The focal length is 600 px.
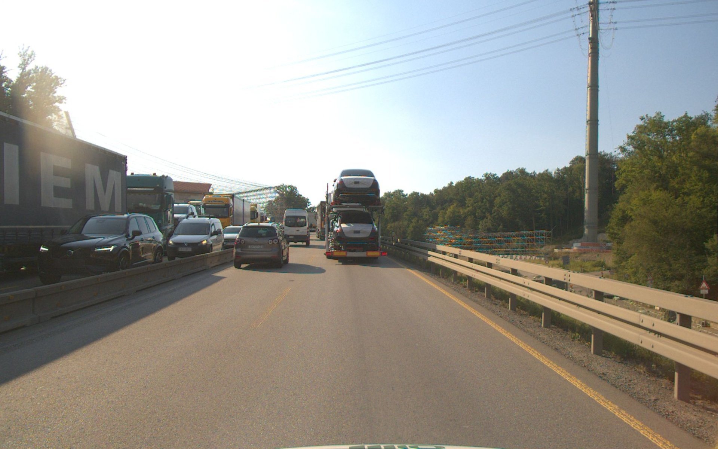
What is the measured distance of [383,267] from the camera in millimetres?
21807

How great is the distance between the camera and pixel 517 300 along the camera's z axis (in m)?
12.0

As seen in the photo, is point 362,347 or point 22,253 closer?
point 362,347

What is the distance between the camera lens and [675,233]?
206 feet

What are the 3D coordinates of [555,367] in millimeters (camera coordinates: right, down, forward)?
(2051, 1503, 6512)

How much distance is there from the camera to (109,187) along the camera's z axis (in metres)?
22.2

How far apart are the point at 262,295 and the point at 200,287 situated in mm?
2500

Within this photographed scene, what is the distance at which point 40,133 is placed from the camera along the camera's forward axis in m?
17.0

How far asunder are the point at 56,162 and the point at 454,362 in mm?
15379

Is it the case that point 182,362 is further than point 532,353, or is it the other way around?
point 532,353

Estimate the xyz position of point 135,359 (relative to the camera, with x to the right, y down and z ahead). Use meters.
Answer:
(-2.59, 1.48, 6.80)

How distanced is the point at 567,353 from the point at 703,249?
7184cm

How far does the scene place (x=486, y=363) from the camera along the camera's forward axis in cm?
680

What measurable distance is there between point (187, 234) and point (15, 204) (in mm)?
10368

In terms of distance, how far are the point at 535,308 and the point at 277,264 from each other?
11326 millimetres

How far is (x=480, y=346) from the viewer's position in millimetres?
7644

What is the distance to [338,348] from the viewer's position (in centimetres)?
736

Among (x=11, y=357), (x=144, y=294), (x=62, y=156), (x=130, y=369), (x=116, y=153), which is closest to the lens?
(x=130, y=369)

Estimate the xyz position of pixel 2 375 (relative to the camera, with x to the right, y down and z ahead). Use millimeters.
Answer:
(-3609, 1462, 6008)

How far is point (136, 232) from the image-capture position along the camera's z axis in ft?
53.0

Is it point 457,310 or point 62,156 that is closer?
point 457,310

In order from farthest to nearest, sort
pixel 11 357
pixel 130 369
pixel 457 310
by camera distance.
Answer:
pixel 457 310, pixel 11 357, pixel 130 369

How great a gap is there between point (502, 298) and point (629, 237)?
5847 centimetres
